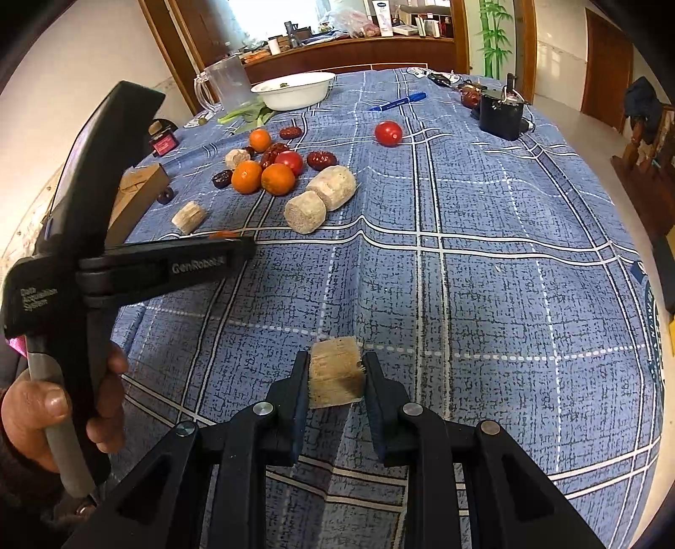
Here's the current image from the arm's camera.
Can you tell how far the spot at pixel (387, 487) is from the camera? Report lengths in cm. 9.7 cm
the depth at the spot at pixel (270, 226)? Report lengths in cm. 21.2 cm
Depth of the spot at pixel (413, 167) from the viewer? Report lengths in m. 0.221 m
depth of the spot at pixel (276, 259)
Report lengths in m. 0.191 m
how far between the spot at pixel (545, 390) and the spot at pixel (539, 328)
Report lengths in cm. 3.7 cm
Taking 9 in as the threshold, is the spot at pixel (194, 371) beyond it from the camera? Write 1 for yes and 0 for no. 0
